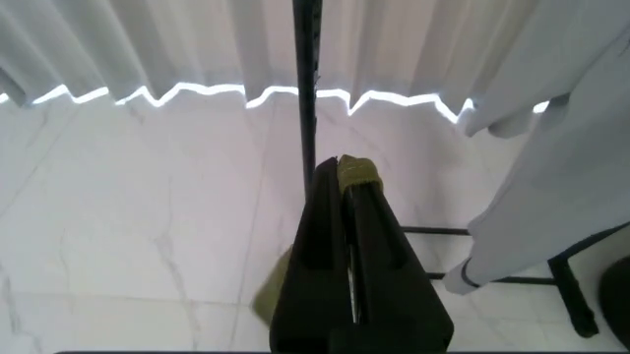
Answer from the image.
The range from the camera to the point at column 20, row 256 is 95.2 centimeters.
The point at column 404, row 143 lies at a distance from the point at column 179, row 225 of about 84.5 centimeters.
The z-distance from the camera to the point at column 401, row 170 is 114.0 centimeters.
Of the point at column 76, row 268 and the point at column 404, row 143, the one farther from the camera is the point at column 404, row 143.
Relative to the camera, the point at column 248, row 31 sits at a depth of 115.2 centimeters.
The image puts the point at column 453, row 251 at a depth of 96.4 centimeters.
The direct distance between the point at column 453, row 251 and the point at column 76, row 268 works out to 112.1 centimeters.
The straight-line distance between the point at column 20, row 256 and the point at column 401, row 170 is 123.7 centimeters.
